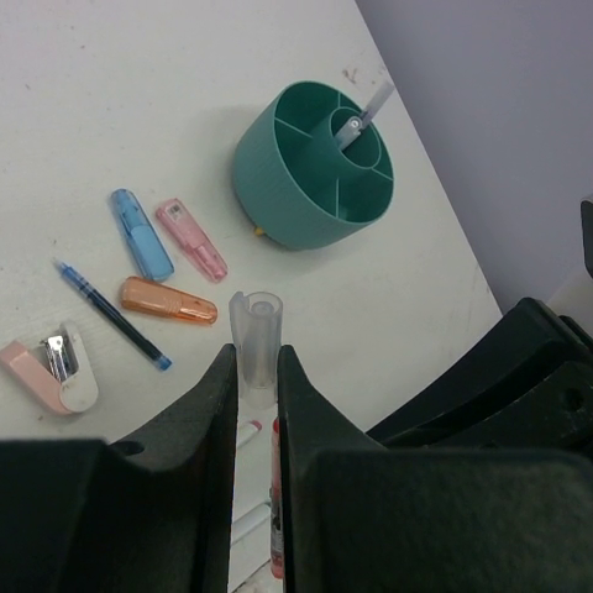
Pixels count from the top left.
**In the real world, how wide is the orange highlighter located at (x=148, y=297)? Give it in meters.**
0.025 meters

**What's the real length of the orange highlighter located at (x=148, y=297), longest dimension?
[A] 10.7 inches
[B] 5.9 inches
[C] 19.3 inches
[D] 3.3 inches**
[D]

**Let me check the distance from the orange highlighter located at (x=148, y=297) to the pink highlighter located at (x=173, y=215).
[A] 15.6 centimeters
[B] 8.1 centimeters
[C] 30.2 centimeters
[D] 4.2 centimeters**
[B]

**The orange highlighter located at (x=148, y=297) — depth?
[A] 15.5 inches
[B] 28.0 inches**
[A]

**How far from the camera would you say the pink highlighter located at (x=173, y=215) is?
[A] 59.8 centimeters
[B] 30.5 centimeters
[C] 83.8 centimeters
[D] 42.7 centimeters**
[D]

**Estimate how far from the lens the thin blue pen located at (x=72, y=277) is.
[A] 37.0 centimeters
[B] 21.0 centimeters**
[A]

